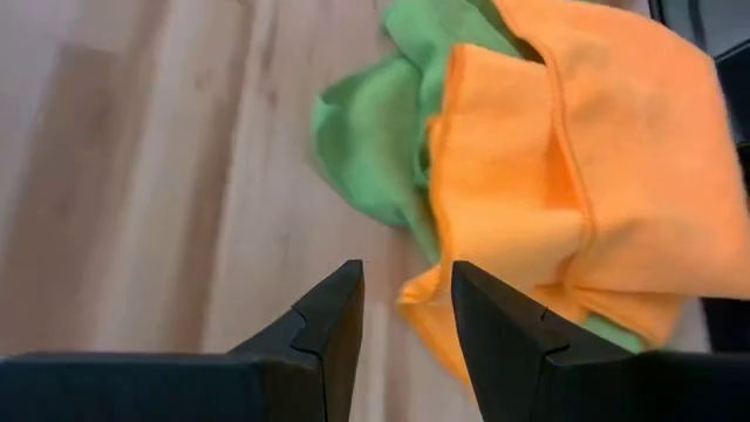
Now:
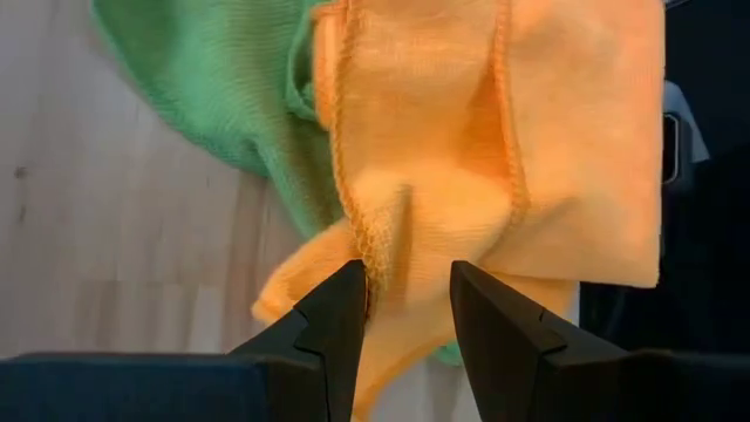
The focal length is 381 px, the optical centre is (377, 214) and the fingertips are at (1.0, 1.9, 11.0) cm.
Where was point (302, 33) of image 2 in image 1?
[422, 136]
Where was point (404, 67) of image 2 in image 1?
[486, 142]
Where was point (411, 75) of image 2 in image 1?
[492, 147]
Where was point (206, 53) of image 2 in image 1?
[368, 160]
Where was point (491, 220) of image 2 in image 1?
[563, 240]
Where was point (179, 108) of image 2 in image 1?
[355, 193]
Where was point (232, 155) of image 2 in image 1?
[390, 219]
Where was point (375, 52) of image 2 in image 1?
[462, 136]
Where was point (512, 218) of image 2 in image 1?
[583, 238]
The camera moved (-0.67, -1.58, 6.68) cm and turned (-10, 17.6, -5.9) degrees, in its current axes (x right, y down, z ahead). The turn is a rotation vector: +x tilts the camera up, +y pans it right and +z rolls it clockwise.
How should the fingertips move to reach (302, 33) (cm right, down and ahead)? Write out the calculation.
In image 1: (422, 136)
Lens distortion: small
Corrected for the turn = (422, 136) rotated by (10, -17.6, 5.9) degrees = (315, 61)
Parallax in y = 61 - 33 = 28 px
Pixels from centre = 61 - 214 = -153 px
Depth = (focal length * move down - pixels from centre * move ahead) / parallax = (381 * (-1.58) - (-153) * 6.68) / 28 = (-601.98 - (-1022.04)) / 28 = 420.06 / 28 = 15.0 cm
Right of the camera = (x - centre x) * depth / focal length = (302 - 377) * 15.0 / 381 = -3.0 cm
Down from the camera = (y - centre y) * depth / focal length = (33 - 214) * 15.0 / 381 = -7.1 cm
From the fingertips = (right, down, depth) - fingertips = (-3.0, -7.1, 15.0) - (1.0, 1.9, 11.0) = (-4.0, -9.0, 4.0) cm
Between the fingers? no
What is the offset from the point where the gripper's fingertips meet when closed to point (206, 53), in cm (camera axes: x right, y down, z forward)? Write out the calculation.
In image 1: (368, 160)
Lens distortion: small
Corrected for the turn = (368, 160) rotated by (10, -17.6, 5.9) degrees = (253, 77)
Parallax in x = 253 - 206 = 47 px
Pixels from centre = 253 - 377 = -124 px
Depth = (focal length * move right - pixels from centre * move ahead) / parallax = (381 * (-0.67) - (-124) * 6.68) / 47 = (-255.27 - (-828.32)) / 47 = 573.05 / 47 = 12.2 cm
Right of the camera = (x - centre x) * depth / focal length = (206 - 377) * 12.2 / 381 = -5.5 cm
Down from the camera = (y - centre y) * depth / focal length = (53 - 214) * 12.2 / 381 = -5.2 cm
From the fingertips = (right, down, depth) - fingertips = (-5.5, -5.2, 12.2) - (1.0, 1.9, 11.0) = (-6.5, -7.1, 1.2) cm
Between the fingers? no
